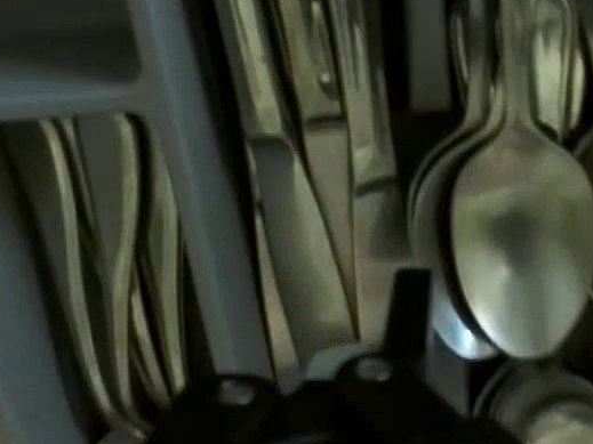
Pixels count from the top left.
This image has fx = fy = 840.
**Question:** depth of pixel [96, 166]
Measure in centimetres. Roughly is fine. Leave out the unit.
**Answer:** 25

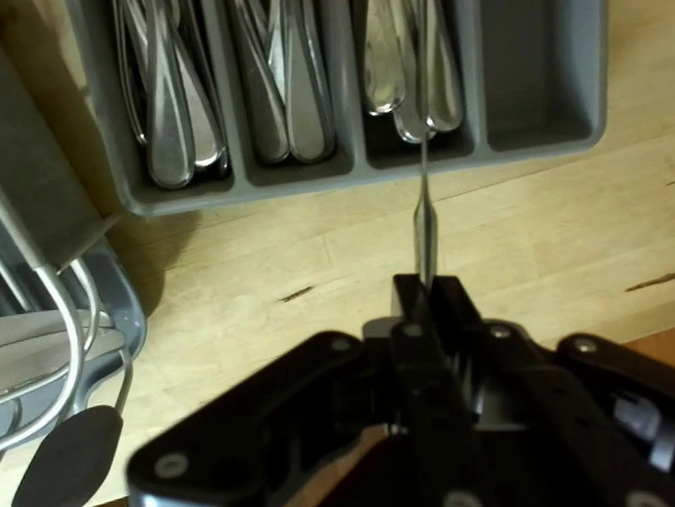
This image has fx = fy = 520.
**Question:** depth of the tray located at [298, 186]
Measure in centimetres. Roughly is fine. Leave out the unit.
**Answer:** 26

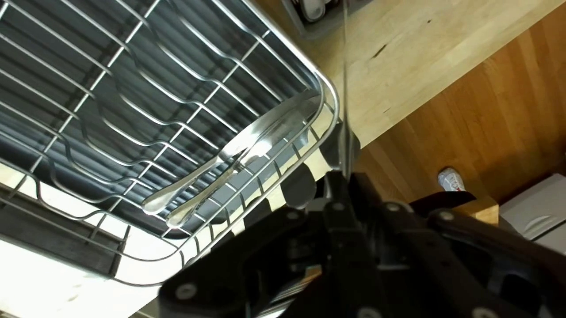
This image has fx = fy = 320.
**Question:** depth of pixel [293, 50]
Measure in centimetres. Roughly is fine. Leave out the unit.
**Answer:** 28

